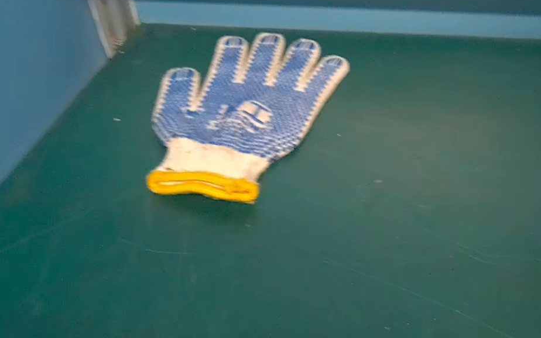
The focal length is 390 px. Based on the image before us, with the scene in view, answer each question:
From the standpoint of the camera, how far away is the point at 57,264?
0.221 m

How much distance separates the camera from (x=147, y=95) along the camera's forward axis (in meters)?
0.333

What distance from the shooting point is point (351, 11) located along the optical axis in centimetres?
40.3

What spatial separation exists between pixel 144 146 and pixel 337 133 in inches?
5.42

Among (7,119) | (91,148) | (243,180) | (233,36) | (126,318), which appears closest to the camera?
(126,318)

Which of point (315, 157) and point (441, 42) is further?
point (441, 42)

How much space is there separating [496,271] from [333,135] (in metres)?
0.132

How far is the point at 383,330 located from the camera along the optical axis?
0.180 metres

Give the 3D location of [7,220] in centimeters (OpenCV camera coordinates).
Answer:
(-16.2, 3.1, 24.6)

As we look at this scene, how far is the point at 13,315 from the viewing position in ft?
0.659

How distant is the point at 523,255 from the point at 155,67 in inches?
12.47

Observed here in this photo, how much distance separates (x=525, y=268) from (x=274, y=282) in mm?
131

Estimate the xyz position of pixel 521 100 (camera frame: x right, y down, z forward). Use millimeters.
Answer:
(191, -47, 295)

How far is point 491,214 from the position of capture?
0.734 feet

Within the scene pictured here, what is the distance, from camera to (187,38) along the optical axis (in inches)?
15.91

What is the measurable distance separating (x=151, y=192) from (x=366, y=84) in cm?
18.5

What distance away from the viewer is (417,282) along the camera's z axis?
0.195 m

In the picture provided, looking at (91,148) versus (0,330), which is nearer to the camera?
(0,330)

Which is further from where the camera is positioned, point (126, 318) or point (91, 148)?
point (91, 148)

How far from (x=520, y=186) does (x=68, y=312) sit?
0.875ft

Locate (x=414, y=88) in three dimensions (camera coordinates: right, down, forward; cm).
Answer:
(11.5, -5.9, 31.5)

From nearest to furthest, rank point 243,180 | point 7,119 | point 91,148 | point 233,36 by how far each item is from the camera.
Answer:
point 243,180 → point 91,148 → point 7,119 → point 233,36

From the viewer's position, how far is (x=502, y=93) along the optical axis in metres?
0.303
